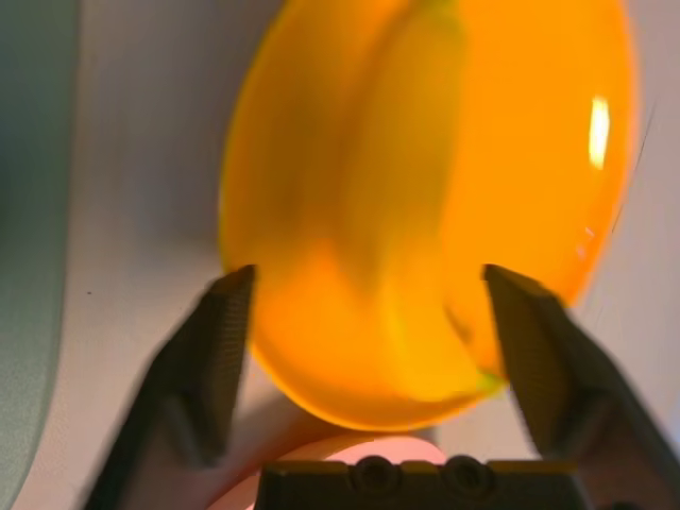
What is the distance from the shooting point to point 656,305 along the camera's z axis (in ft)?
1.132

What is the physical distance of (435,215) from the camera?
0.172m

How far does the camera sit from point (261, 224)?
0.436 feet

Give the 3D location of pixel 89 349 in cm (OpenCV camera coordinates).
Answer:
(-7.0, 2.7, 11.9)

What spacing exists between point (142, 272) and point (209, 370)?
51mm

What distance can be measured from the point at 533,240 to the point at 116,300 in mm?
189

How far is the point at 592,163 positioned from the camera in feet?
0.713

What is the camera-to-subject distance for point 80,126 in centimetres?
10.4

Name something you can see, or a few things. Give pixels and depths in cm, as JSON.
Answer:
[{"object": "banana", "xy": [409, 213], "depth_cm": 16.4}, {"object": "yellow plate", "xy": [551, 138], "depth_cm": 19.7}]

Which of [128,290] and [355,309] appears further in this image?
[355,309]

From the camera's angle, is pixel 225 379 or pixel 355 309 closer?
pixel 225 379

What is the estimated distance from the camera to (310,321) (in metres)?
0.150

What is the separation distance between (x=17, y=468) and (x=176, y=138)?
4.04 inches

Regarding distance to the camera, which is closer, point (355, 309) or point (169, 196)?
point (169, 196)

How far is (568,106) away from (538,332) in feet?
0.486

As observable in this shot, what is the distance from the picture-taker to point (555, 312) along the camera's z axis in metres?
0.096

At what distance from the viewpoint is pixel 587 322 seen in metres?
0.282

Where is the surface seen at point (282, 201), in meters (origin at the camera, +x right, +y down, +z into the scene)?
(-0.017, -0.017, 0.135)
